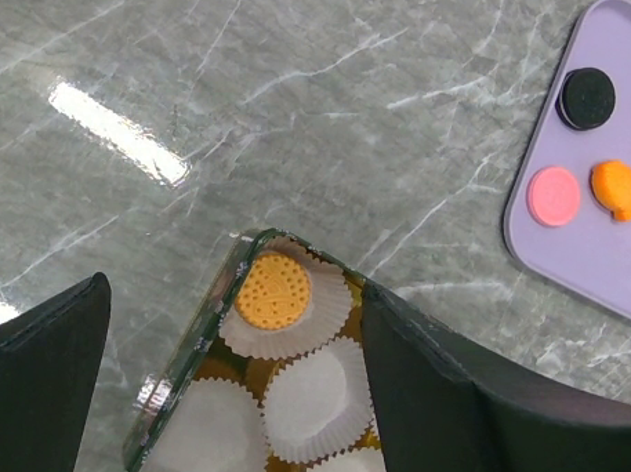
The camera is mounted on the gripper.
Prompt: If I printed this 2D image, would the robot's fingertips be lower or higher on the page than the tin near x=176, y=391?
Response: higher

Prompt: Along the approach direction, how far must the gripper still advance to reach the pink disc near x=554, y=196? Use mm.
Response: 193 mm

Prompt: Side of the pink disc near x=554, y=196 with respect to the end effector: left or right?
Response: right

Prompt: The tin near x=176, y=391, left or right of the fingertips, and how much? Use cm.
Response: 3.8 cm to the left

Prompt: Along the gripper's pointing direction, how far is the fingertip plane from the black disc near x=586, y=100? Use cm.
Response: 24.7 cm

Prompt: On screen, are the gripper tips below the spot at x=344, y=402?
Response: no

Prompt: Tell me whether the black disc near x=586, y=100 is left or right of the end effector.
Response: right

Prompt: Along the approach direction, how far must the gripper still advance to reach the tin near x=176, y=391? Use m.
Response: 0.037 m

